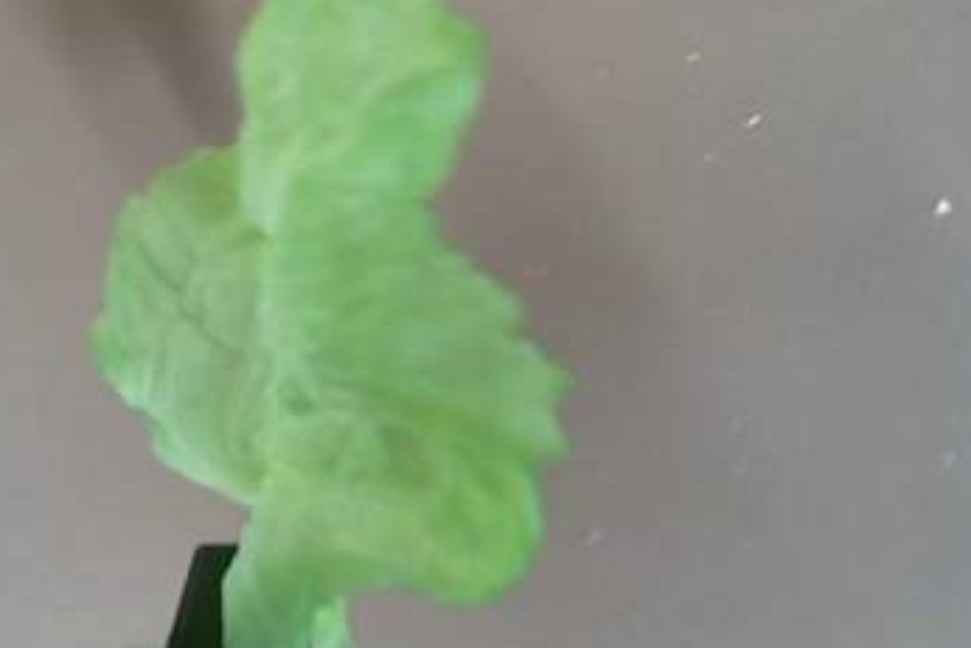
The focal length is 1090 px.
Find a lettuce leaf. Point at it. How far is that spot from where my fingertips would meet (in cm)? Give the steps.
Where the fingertips would meet: pixel (258, 613), depth ≈ 16.4 cm
Lettuce leaf: pixel (312, 354), depth ≈ 15.5 cm
Ahead = object depth - fingertip depth = 15.5 - 16.4 = -0.9 cm
Right of the fingertips ≈ 0.8 cm
Down from the fingertips ≈ -4.0 cm
Straight-line distance = √(ahead² + right² + down²) = √((-0.9)² + 0.8² + (-4.0)²) = 4.2 cm
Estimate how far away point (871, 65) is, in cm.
27.4
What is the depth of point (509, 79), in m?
0.304
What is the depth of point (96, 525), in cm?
41.7
